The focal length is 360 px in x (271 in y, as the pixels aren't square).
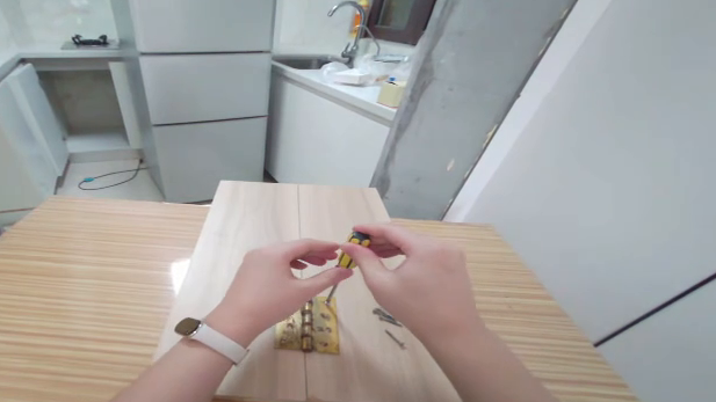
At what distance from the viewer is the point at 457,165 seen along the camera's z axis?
82.1cm

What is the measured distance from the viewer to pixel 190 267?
0.472 metres

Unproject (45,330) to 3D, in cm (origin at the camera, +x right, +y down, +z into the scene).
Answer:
(-37.1, 20.8, 33.7)

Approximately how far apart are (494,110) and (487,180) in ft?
0.552

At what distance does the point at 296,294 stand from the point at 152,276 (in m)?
0.261

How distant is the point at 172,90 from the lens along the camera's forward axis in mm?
1369

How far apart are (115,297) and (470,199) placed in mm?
700

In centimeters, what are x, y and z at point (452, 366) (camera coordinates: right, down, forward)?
(6.5, 15.9, 27.5)

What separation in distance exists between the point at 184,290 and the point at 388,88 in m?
0.956

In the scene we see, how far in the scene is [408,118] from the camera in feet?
2.955

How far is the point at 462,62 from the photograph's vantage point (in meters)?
0.758

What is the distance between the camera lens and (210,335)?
268mm

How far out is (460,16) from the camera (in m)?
0.750

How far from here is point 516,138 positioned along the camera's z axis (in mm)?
760

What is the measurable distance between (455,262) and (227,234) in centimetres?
38.1

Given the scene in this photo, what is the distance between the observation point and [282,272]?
329mm

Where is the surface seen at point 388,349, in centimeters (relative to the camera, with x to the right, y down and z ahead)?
(3.3, 22.9, 42.2)

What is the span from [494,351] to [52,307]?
0.487m
